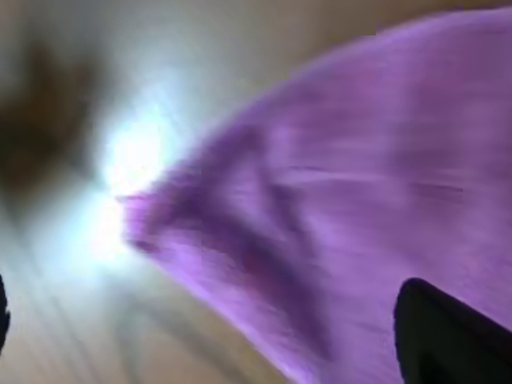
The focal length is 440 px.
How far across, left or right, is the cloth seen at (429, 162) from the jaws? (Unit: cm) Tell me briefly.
Looks like 8.9 centimeters to the right.

